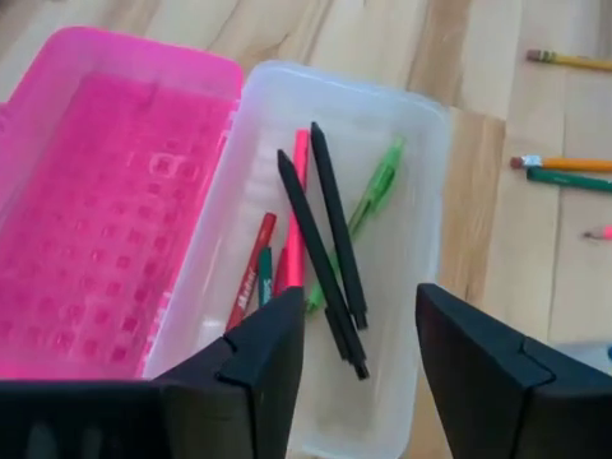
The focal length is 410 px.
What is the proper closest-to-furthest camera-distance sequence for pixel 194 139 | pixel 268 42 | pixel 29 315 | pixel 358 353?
1. pixel 358 353
2. pixel 29 315
3. pixel 194 139
4. pixel 268 42

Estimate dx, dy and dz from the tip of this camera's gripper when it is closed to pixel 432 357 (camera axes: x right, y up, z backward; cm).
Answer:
(1.3, -0.9, 1.8)

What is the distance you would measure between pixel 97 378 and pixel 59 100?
0.611 ft

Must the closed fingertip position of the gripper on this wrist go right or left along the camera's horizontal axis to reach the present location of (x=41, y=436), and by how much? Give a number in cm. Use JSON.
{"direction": "left", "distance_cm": 3.8}

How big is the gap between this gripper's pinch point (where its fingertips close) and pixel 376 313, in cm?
14.3

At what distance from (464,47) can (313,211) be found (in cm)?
19.4

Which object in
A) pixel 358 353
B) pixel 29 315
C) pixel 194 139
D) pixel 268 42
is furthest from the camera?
pixel 268 42

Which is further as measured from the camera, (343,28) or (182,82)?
(343,28)

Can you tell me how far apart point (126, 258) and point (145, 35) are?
180 mm

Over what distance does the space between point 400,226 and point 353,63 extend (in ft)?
0.456

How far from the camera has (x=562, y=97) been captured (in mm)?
313

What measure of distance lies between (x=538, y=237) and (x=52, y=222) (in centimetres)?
31.4

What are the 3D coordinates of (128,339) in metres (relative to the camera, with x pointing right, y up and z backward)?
(-0.101, -0.063, -0.238)

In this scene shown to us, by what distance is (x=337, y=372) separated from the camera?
233mm

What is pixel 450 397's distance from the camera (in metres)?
0.082

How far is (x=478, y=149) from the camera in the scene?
29.4 centimetres

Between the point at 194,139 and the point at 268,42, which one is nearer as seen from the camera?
the point at 194,139

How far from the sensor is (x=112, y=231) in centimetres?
26.1

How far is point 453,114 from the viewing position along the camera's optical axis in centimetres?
30.4

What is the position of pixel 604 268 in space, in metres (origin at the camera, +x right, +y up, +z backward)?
(0.199, -0.026, -0.263)

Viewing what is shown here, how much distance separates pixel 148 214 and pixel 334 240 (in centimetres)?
11.9

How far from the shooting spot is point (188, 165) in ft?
0.914

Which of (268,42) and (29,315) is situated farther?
(268,42)

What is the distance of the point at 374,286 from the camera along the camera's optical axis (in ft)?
0.828

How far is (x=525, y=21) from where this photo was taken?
1.119ft

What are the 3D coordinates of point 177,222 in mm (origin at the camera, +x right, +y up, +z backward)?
(-80, 4, -264)

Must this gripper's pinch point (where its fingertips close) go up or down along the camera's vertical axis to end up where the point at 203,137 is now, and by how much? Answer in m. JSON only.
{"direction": "up", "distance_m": 0.083}
